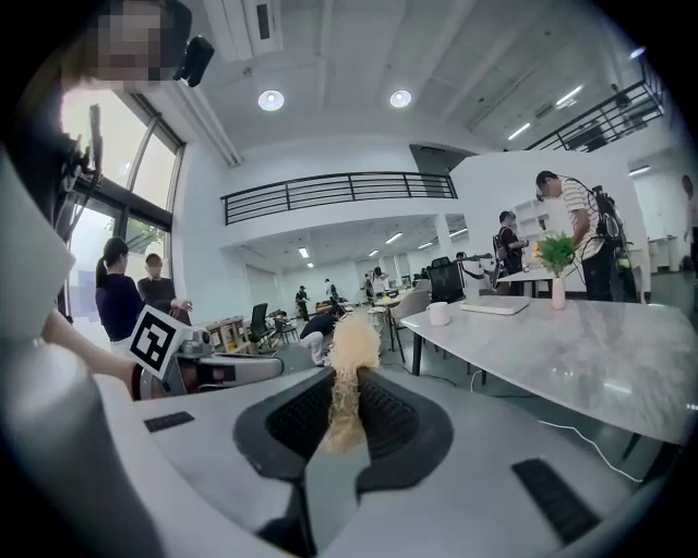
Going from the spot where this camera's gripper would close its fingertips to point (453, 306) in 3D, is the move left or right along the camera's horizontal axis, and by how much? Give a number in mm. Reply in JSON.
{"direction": "right", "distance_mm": 634}

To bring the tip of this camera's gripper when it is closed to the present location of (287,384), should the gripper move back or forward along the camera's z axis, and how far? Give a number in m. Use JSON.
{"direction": "back", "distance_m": 0.029}

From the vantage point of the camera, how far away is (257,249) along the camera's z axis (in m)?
4.168

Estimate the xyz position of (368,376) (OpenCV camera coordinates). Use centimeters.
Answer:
(1.1, 5.4, 9.0)

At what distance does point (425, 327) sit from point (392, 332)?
4.266ft

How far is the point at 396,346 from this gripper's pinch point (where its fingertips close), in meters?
2.288

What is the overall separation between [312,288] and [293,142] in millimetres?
4393

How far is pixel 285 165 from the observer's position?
128.47 inches

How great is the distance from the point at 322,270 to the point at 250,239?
2938mm

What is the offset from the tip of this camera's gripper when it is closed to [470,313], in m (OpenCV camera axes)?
(0.604, 0.082, 0.590)

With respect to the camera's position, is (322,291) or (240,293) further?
(322,291)

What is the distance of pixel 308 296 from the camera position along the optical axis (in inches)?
220.72

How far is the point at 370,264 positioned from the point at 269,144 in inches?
183.63

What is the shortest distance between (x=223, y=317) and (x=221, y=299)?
36.0 centimetres

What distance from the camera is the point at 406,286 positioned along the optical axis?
5384 millimetres

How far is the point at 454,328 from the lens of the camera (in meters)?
0.576

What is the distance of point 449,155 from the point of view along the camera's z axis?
3.944 m

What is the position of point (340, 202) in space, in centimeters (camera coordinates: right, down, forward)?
(-16.8, -179.7, 331.9)

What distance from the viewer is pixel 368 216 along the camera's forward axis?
337.2 centimetres

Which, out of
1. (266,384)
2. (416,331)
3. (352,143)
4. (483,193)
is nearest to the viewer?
(266,384)

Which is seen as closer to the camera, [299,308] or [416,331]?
[416,331]

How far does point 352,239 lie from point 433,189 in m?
2.700

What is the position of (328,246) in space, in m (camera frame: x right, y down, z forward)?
(-0.622, -1.219, 5.076)

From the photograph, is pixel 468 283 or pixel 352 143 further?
pixel 352 143

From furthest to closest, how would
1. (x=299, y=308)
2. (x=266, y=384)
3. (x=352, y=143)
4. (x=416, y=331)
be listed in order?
1. (x=299, y=308)
2. (x=352, y=143)
3. (x=416, y=331)
4. (x=266, y=384)

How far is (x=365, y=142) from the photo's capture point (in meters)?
3.554

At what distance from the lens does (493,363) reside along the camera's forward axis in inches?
11.75
